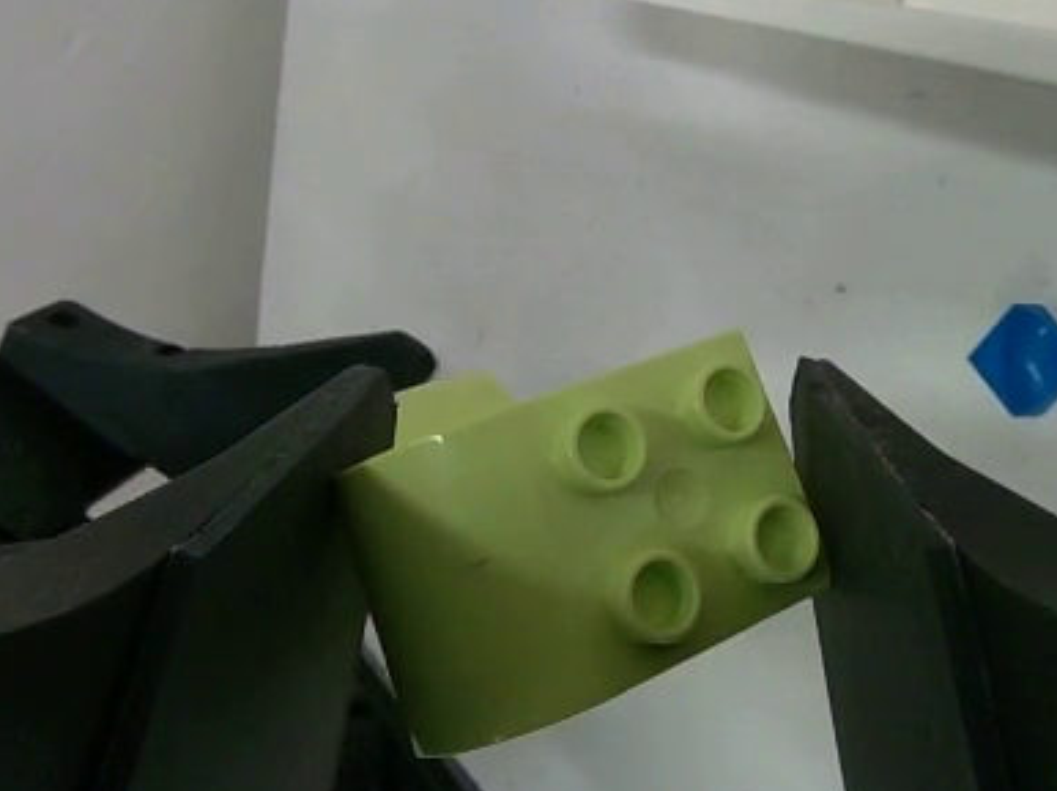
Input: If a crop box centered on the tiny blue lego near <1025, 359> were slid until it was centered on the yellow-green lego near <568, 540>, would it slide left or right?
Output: left
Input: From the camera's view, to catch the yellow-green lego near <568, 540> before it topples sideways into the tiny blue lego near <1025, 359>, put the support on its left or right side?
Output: right
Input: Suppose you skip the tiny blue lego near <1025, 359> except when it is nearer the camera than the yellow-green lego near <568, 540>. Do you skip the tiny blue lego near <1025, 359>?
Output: yes
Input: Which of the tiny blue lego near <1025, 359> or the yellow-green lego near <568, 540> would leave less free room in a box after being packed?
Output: the yellow-green lego
